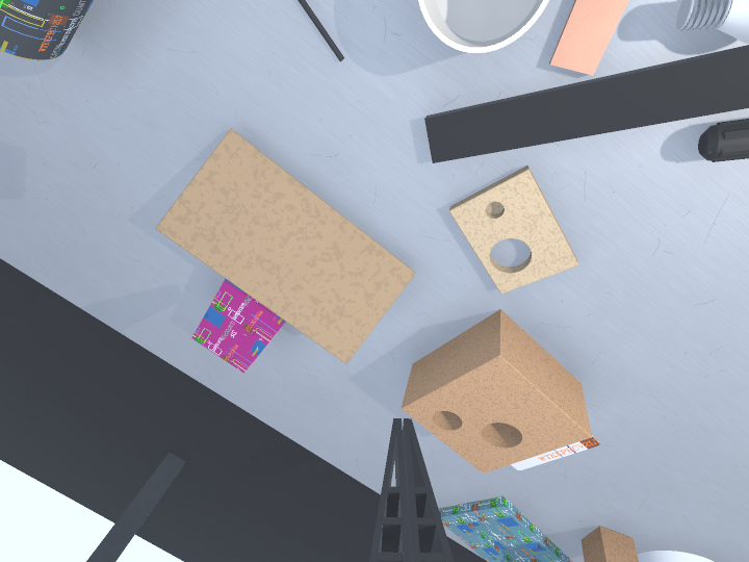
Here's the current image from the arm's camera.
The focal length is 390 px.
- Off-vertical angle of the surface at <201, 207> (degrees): 54°
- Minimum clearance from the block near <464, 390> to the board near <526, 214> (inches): 0.7 in
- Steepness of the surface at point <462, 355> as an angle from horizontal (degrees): 90°
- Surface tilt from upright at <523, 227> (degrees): 90°
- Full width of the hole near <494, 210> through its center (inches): 0.4 in
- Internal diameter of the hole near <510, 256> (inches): 1.0 in
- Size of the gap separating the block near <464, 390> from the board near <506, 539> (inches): 4.5 in
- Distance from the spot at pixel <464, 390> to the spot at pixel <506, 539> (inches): 11.6 in
